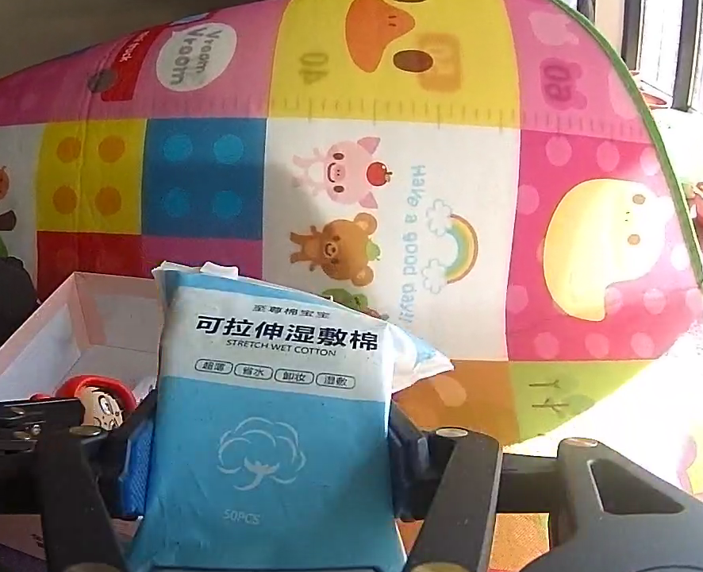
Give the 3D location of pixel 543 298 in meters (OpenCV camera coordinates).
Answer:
(0.162, 0.011, 0.478)

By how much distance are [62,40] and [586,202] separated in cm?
107.0

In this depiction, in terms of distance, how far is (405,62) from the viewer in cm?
44.9

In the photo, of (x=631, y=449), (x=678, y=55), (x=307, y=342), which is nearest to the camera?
(x=307, y=342)

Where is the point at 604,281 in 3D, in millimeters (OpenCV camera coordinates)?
(219, -2, 477)

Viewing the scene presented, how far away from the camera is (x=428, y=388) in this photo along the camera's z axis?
42.4 cm

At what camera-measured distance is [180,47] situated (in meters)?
0.472

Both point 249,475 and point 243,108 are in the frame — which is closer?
point 249,475

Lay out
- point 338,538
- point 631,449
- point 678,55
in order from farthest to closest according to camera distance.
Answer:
1. point 678,55
2. point 631,449
3. point 338,538

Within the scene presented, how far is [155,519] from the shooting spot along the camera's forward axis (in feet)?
0.322

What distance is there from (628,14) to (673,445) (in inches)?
121.48

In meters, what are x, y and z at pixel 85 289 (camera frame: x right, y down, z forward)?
(-0.196, 0.004, 0.407)

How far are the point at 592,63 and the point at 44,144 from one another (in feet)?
1.560

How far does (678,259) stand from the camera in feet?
1.562

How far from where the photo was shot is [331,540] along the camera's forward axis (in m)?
0.104

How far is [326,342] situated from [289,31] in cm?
41.3

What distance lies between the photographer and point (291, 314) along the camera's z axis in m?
0.129

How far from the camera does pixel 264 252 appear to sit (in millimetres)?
464

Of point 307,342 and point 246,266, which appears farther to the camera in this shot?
point 246,266

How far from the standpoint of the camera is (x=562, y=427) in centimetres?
41.3

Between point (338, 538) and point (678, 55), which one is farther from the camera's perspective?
point (678, 55)

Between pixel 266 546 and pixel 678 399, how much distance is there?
43.7 cm

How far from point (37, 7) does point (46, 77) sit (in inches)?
34.22
